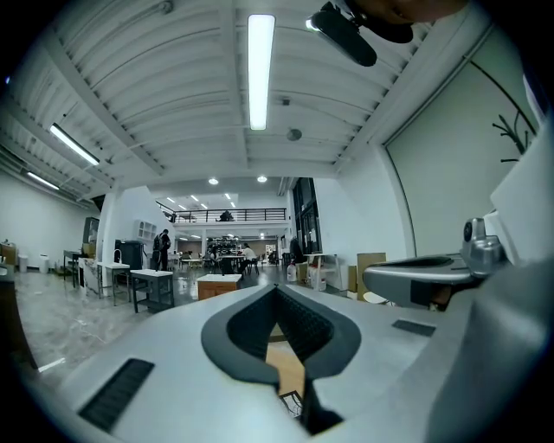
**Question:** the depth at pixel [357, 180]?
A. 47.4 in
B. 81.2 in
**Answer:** B

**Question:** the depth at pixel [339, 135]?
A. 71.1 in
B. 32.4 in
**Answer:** A

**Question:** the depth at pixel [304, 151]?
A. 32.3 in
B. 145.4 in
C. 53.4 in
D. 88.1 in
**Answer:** D

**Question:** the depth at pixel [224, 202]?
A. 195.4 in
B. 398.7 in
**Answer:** A

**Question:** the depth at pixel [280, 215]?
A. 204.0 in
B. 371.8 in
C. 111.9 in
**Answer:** A

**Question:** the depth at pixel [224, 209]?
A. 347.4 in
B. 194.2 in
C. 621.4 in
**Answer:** B

